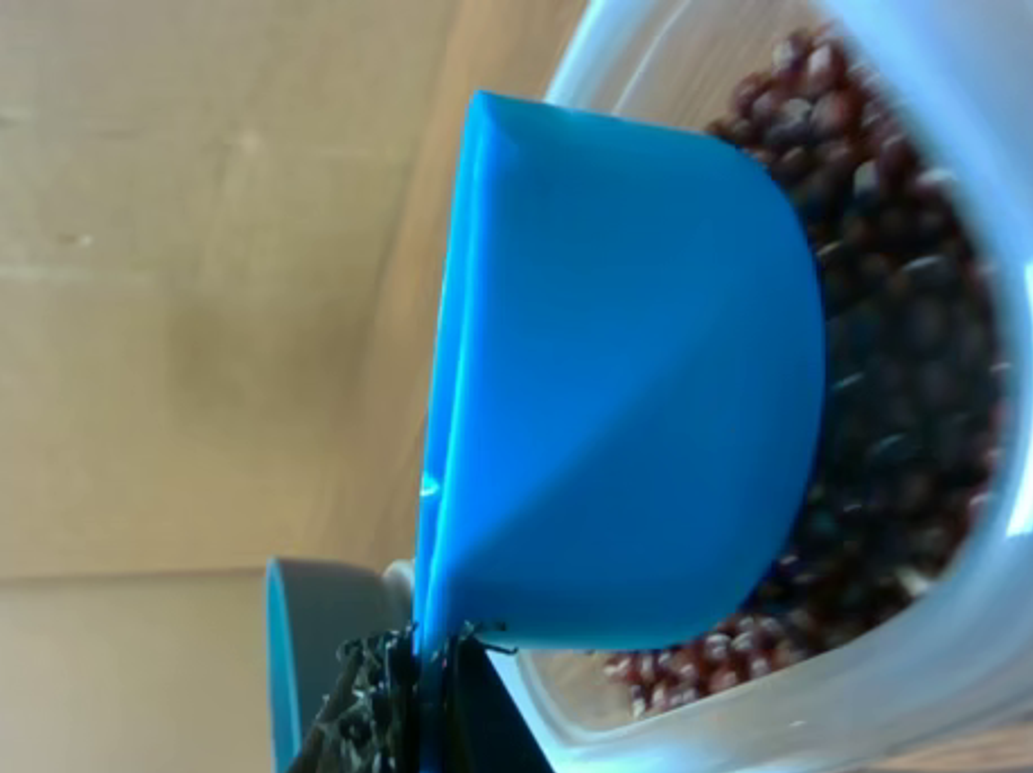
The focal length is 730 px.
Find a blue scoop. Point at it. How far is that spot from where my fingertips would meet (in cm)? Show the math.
Where the fingertips would meet: pixel (438, 671), depth: about 9.5 cm
Blue scoop: pixel (630, 370), depth: about 8.7 cm
Forward = object depth - fingertip depth = 8.7 - 9.5 = -0.8 cm
Right of the fingertips: about 2.3 cm
Down from the fingertips: about -3.9 cm
Total distance = sqrt(forward^2 + right^2 + down^2) = sqrt((-0.8)^2 + 2.3^2 + (-3.9)^2) = 4.6 cm
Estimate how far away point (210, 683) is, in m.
1.11
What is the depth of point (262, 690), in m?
1.13
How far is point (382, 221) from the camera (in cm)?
54.9
